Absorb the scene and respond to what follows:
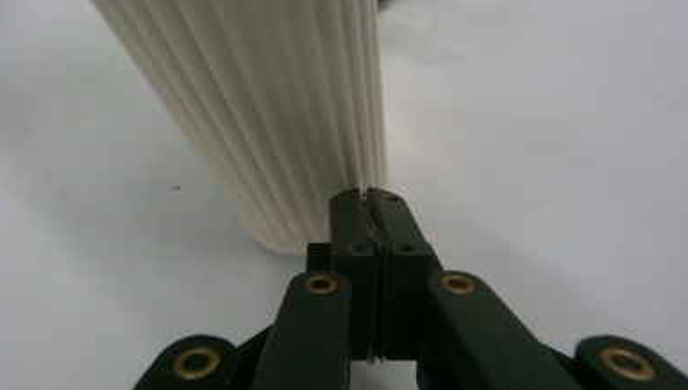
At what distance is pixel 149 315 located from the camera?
0.126 m

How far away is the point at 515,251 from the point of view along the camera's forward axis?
0.124 metres

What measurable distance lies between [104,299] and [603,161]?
0.588 ft

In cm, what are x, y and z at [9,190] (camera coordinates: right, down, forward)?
(-14.7, -0.2, 16.4)

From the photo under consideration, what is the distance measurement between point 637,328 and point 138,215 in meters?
0.168

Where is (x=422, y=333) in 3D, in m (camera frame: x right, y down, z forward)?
(0.015, 0.027, 0.075)

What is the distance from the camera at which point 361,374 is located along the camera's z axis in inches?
4.01

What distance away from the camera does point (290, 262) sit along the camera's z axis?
0.130 m

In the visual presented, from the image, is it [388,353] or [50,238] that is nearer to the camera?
[388,353]

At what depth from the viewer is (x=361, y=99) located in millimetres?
82

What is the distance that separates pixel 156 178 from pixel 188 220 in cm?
2.8

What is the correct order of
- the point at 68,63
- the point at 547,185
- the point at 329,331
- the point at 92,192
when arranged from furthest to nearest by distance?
the point at 68,63, the point at 92,192, the point at 547,185, the point at 329,331

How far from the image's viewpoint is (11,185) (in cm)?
16.6

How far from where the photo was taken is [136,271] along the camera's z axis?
0.136 m

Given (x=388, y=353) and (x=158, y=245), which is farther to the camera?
(x=158, y=245)

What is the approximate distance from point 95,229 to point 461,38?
175mm

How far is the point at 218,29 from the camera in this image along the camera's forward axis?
0.197 feet

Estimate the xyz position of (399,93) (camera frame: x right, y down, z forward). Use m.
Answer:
(0.023, -0.043, 0.165)

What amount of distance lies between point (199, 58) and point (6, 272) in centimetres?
13.9

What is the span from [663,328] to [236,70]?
0.128m

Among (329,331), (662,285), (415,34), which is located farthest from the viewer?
(415,34)

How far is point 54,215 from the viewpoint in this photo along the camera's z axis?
6.04 inches

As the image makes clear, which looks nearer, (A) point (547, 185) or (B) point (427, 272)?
(B) point (427, 272)
